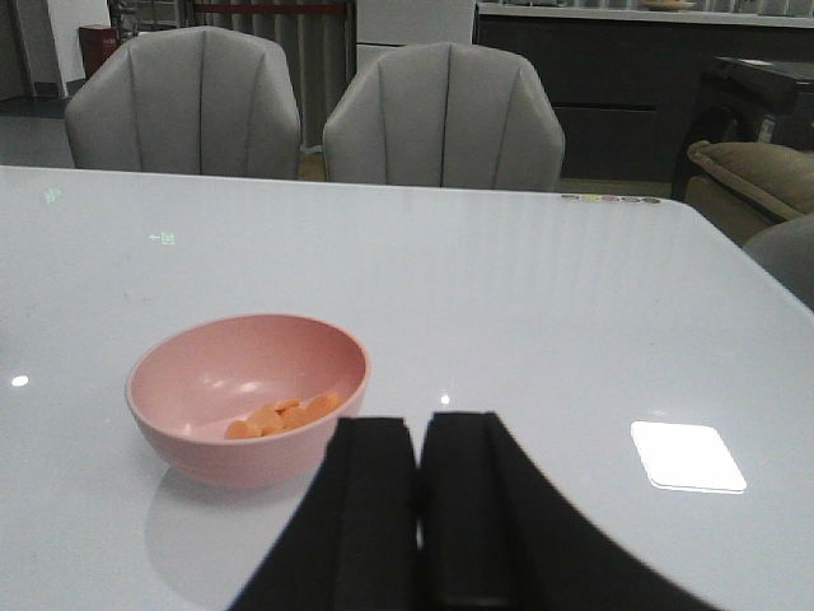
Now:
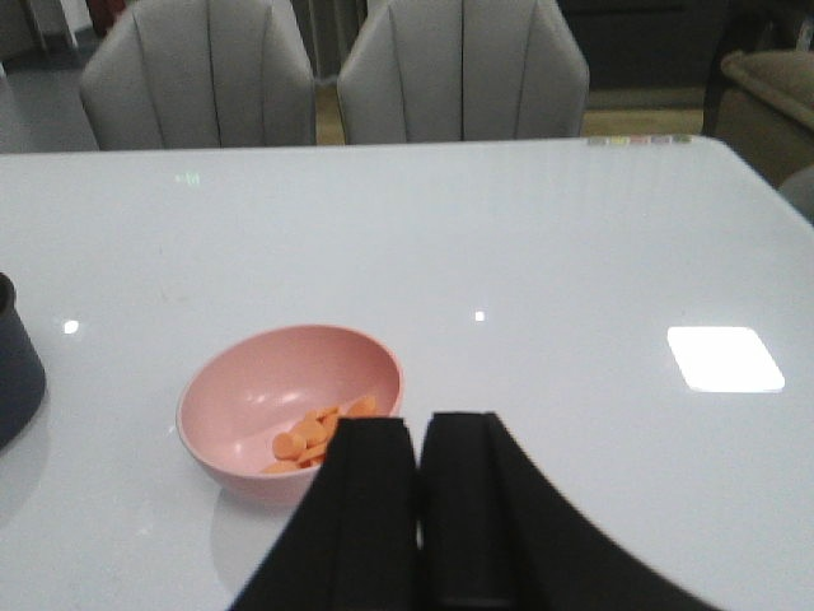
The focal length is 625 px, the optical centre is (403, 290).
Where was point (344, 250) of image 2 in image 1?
[317, 267]
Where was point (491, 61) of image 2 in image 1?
[473, 124]
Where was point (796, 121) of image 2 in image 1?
[759, 205]
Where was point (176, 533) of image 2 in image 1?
[108, 516]
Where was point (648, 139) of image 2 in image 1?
[619, 198]
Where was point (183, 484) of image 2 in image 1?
[122, 468]
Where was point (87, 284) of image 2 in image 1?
[45, 278]
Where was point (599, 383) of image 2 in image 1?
[570, 401]
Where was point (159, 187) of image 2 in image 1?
[133, 201]
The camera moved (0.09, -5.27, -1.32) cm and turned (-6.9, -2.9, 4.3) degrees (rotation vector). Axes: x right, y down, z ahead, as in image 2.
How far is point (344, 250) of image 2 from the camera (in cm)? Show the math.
In image 1: (317, 267)
Lens distortion: small
Corrected for the turn = (317, 267) rotated by (6.9, 2.9, -4.3) degrees = (344, 197)
Shift in y = 197 - 250 = -53 px
Pixels from centre = 197 - 290 = -93 px
Depth = (focal length * move down - pixels from centre * move ahead) / shift = (625 * (-5.27) - (-93) * (-1.32)) / (-53) = (-3293.75 - 122.76) / (-53) = -3416.51 / (-53) = 64.5 cm
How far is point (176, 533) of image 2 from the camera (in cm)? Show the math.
In image 1: (108, 516)
Lens distortion: small
Corrected for the turn = (108, 516) rotated by (6.9, 2.9, -4.3) degrees = (170, 449)
Shift in y = 449 - 533 = -84 px
Pixels from centre = 449 - 290 = 159 px
Depth = (focal length * move down - pixels from centre * move ahead) / shift = (625 * (-5.27) - 159 * (-1.32)) / (-84) = (-3293.75 - (-209.88)) / (-84) = -3083.87 / (-84) = 36.7 cm
